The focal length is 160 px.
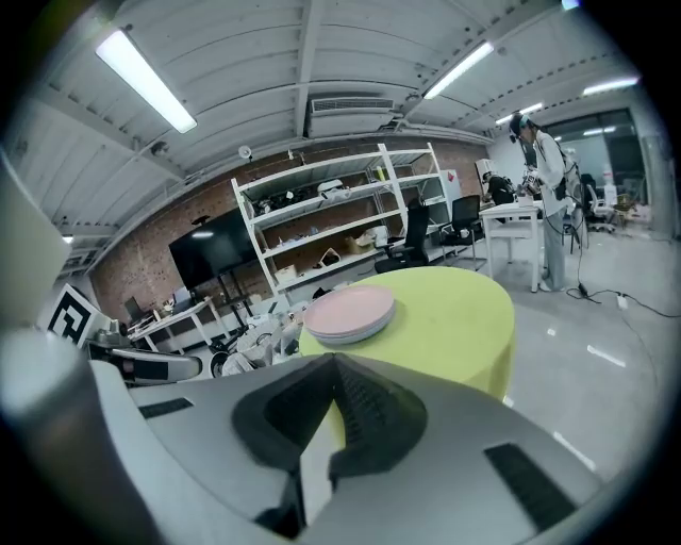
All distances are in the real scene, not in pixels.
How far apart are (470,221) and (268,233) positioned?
2875 millimetres

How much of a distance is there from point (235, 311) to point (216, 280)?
1.957ft

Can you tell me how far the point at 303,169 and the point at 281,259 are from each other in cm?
130.8

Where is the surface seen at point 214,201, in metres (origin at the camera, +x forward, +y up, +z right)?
(2.018, 1.164, -1.905)

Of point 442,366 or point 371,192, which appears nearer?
point 442,366

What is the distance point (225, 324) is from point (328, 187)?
260.8cm

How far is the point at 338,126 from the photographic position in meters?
1.926

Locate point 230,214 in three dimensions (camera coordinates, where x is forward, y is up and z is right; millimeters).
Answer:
(1713, 769, -1321)

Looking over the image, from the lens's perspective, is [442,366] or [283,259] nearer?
[442,366]

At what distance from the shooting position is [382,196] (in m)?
2.576

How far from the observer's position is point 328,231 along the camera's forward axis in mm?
1871

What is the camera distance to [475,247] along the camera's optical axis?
2.418 metres

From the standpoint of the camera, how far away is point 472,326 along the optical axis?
0.258 m

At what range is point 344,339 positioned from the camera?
1.132ft

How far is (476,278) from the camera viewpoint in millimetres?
412

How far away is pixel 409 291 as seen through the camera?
501 mm

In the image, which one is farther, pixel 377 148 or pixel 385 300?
pixel 377 148
